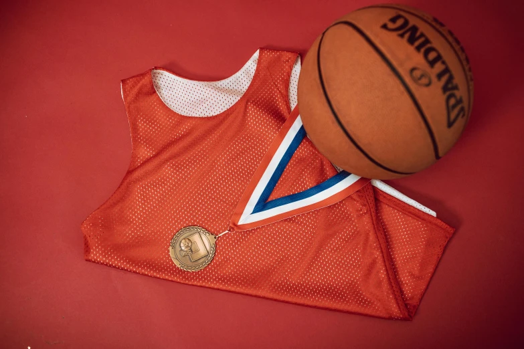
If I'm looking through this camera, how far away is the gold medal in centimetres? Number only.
83.1
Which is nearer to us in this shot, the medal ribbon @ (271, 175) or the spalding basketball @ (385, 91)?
spalding basketball
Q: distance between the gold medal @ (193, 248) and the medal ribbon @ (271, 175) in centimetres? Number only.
16.5
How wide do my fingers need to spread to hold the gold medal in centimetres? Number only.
6.9
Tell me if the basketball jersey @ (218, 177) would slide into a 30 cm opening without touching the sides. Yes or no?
no
